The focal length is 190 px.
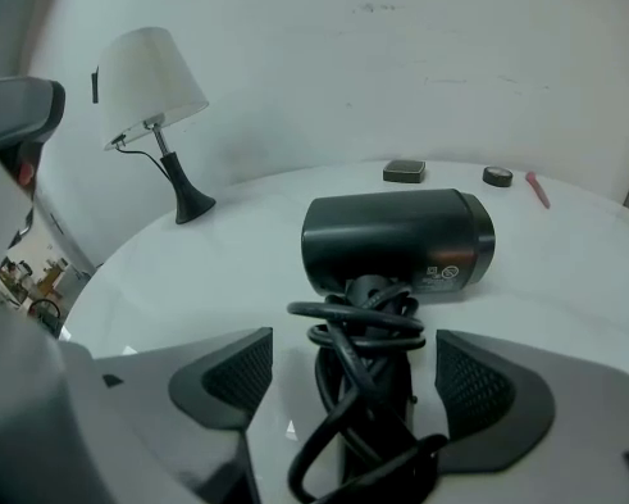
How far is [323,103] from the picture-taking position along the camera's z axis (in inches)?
13.16

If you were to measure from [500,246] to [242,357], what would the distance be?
0.236 meters

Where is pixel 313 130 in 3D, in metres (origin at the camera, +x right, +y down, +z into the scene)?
(-0.010, -0.267, 0.381)

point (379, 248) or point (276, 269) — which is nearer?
point (379, 248)

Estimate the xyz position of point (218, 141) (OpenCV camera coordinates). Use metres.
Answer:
(-0.265, -0.285, 0.454)

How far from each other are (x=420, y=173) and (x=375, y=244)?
0.232 meters

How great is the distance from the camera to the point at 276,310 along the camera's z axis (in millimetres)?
165

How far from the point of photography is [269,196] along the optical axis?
359 millimetres

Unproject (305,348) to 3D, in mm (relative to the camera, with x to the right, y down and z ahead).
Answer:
(-8, 69, 135)

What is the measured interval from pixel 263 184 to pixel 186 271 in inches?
10.71

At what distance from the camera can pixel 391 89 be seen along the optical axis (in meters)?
0.279

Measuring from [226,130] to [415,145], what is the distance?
0.461 metres

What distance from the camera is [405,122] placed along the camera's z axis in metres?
0.315

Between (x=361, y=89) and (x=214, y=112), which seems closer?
(x=361, y=89)

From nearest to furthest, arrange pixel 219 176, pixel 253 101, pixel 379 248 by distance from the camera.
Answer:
pixel 379 248
pixel 253 101
pixel 219 176

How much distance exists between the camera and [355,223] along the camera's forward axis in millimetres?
115

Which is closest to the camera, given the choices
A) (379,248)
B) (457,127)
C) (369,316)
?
(369,316)

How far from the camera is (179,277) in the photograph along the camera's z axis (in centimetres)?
23.4

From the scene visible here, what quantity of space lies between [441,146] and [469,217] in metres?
0.349

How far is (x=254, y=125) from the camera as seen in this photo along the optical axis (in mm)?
403

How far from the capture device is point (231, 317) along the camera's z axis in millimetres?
171

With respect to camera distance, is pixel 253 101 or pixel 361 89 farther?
pixel 253 101

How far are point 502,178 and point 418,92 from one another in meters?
0.230
